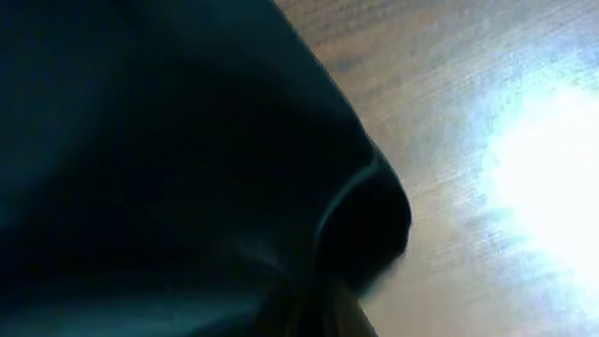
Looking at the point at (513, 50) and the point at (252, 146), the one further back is the point at (252, 146).
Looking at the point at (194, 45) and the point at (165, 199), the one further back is the point at (165, 199).
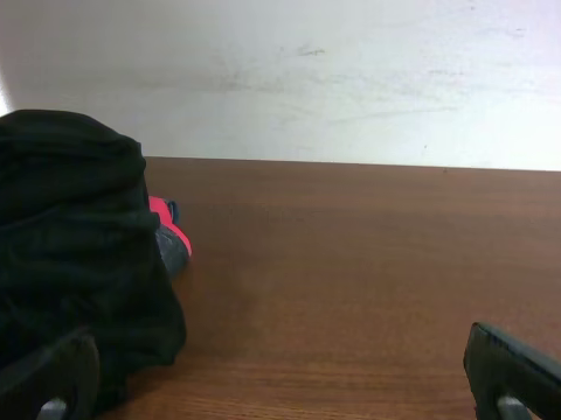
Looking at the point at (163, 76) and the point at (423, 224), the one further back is the point at (163, 76).
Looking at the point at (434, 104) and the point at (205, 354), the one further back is the point at (434, 104).
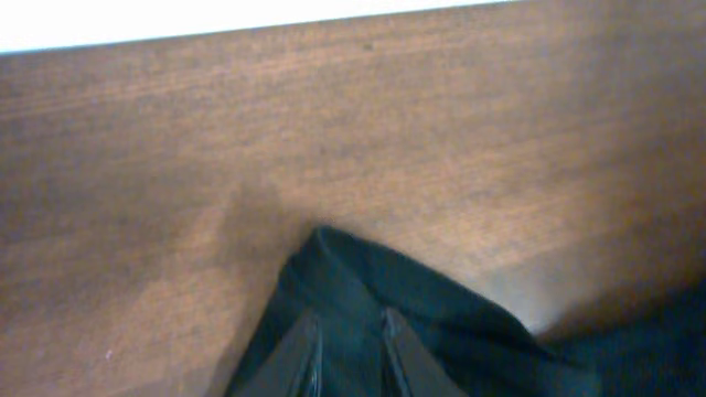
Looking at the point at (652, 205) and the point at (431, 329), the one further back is the point at (652, 205).
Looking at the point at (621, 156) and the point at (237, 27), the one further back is the point at (621, 156).
